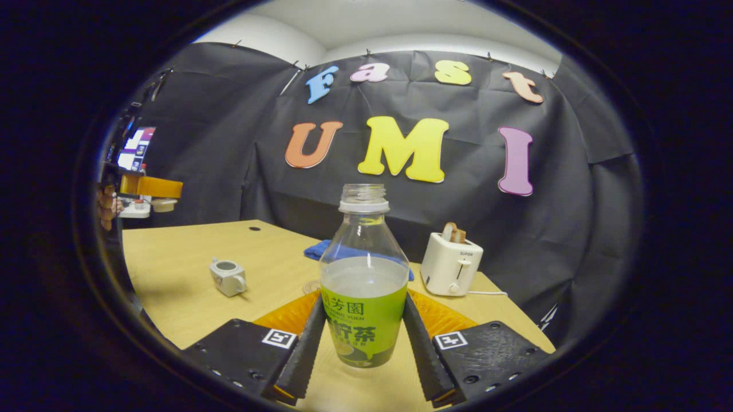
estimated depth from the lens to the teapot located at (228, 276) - 24.8 centimetres
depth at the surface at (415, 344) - 7.7 centimetres
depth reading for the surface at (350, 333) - 10.1 centimetres
